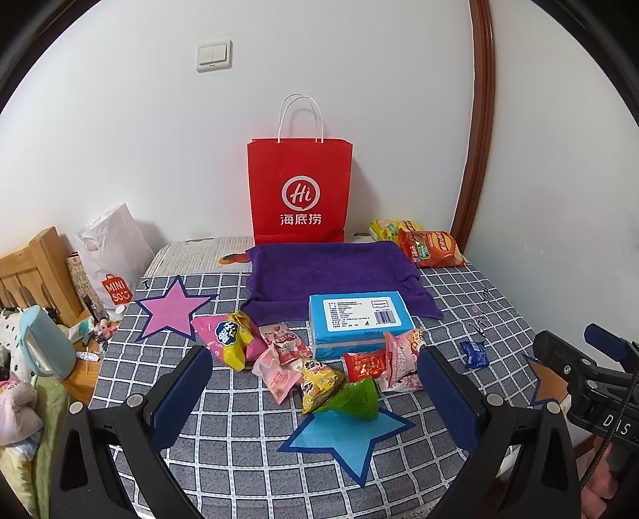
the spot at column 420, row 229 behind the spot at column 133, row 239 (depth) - 0.16 metres
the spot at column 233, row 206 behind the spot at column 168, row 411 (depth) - 0.56 metres
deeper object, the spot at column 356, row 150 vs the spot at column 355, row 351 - the spot at column 356, row 150
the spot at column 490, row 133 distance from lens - 0.54 metres
